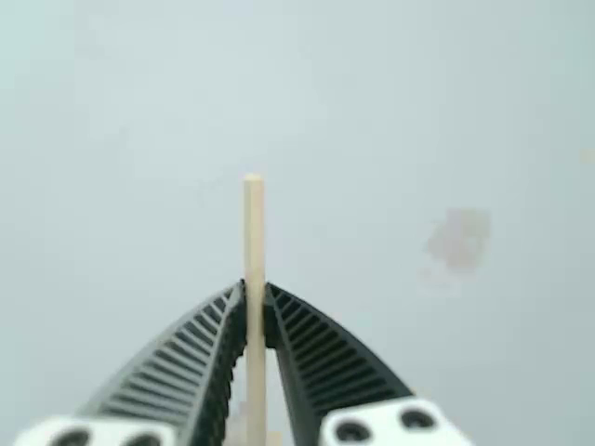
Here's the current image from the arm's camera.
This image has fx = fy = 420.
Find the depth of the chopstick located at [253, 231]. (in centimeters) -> 13.0 centimeters
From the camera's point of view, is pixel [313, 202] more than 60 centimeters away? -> No
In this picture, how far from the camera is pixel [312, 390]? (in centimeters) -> 8.2 centimeters
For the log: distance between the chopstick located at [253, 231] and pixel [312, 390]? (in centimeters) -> 5.9 centimeters
